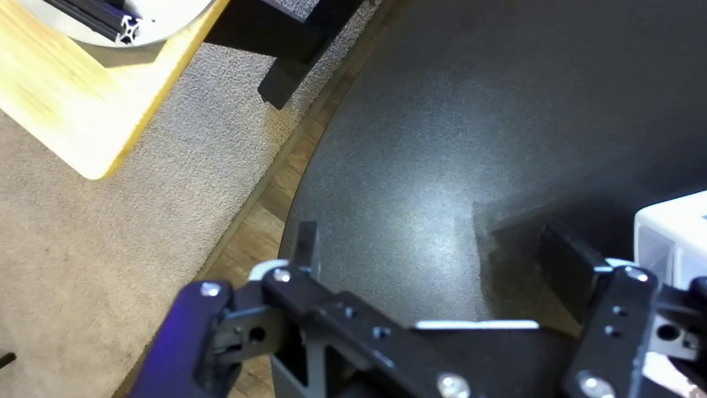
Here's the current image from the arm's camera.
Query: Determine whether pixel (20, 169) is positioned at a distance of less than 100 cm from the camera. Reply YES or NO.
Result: NO
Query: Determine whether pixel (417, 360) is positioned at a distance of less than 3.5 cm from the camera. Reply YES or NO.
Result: NO
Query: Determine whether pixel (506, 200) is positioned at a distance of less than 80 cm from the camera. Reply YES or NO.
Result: YES
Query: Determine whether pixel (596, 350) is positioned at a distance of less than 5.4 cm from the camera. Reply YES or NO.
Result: NO
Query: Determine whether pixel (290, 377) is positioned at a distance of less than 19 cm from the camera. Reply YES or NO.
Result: YES
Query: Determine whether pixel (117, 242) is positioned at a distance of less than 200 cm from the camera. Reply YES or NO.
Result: YES
